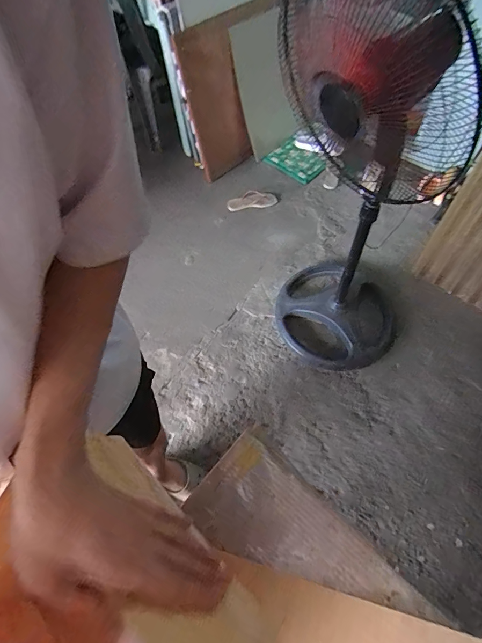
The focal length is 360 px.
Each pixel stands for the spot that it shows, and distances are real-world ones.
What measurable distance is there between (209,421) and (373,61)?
1108 millimetres

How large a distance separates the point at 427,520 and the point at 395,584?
85.1cm

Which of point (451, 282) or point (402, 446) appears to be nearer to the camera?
point (402, 446)

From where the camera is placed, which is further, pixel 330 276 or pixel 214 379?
pixel 330 276

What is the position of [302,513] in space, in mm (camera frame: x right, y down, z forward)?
(79, 242, 466)

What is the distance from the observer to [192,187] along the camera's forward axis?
1941 millimetres

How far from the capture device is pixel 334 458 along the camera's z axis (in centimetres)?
121.0

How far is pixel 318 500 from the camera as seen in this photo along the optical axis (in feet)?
1.545

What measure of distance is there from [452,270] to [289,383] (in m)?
0.890

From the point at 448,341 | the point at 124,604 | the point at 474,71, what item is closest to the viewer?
the point at 124,604

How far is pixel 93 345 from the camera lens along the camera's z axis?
0.313 metres

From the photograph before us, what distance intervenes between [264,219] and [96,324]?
5.151 feet

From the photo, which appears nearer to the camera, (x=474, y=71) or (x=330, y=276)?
(x=474, y=71)

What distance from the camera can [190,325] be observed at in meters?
1.482

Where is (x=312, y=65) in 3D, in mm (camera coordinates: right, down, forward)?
(137, -493, 668)

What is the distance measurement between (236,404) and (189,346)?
300mm

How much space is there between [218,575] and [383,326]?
4.192ft

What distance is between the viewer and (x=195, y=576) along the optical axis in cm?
28.8

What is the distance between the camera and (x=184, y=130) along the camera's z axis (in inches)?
72.26

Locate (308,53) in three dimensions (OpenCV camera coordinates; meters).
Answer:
(0.128, -0.508, 0.658)

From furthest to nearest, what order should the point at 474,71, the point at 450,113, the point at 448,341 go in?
the point at 448,341, the point at 450,113, the point at 474,71

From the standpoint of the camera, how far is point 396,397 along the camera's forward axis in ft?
4.268

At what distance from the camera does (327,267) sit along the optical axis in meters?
1.547
